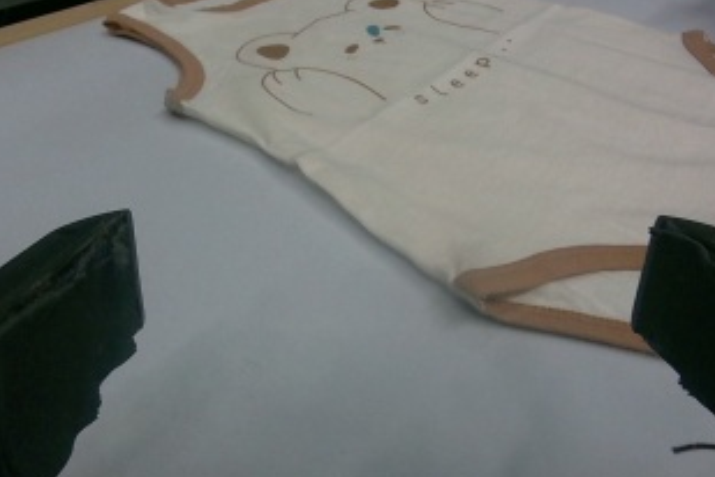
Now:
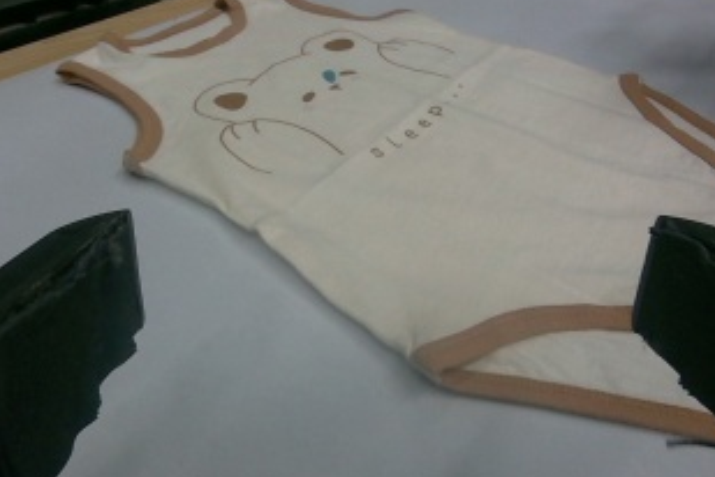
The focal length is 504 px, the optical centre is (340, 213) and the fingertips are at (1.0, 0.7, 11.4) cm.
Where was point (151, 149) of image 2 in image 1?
[193, 92]
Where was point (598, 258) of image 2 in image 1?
[657, 202]
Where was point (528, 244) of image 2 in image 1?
[581, 186]
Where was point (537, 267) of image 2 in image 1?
[591, 208]
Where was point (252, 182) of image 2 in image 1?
[292, 122]
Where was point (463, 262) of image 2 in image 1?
[511, 201]
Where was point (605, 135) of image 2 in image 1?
[666, 88]
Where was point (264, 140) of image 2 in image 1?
[306, 86]
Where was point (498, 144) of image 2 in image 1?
[549, 94]
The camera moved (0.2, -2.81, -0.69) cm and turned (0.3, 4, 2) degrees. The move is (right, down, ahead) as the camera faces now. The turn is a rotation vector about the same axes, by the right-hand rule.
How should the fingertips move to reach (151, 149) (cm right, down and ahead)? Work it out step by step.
Same point in image 1: (193, 92)
Lens distortion: small
With the camera's turn undone = (193, 92) rotated by (-0.3, -4, -2) degrees = (150, 98)
Shift in y = 98 - 149 = -51 px
Pixels from centre = 98 - 213 = -115 px
Depth = (focal length · move down - pixels from centre · move ahead) / shift = (504 · (-2.81) - (-115) · (-0.69)) / (-51) = (-1416.24 - 79.35) / (-51) = -1495.59 / (-51) = 29.3 cm
Right of the camera = (x - centre x) · depth / focal length = (151 - 340) · 29.3 / 504 = -11.0 cm
Down from the camera = (y - centre y) · depth / focal length = (149 - 213) · 29.3 / 504 = -3.7 cm
Offset = (right, down, depth) - fingertips = (-11.0, -3.7, 29.3) - (1.0, 0.7, 11.4) = (-12.0, -4.4, 17.9) cm
Is that point where the fingertips would close? no
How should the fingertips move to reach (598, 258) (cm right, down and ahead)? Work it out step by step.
Same point in image 1: (657, 202)
Lens distortion: small
With the camera's turn undone = (657, 202) rotated by (-0.3, -4, -2) degrees = (609, 195)
Shift in y = 195 - 258 = -63 px
Pixels from centre = 195 - 213 = -18 px
Depth = (focal length · move down - pixels from centre · move ahead) / shift = (504 · (-2.81) - (-18) · (-0.69)) / (-63) = (-1416.24 - 12.42) / (-63) = -1428.66 / (-63) = 22.7 cm
Right of the camera = (x - centre x) · depth / focal length = (598 - 340) · 22.7 / 504 = 11.6 cm
Down from the camera = (y - centre y) · depth / focal length = (258 - 213) · 22.7 / 504 = 2.0 cm
Offset = (right, down, depth) - fingertips = (11.6, 2.0, 22.7) - (1.0, 0.7, 11.4) = (10.6, 1.3, 11.3) cm
Is that point where the fingertips would close? no
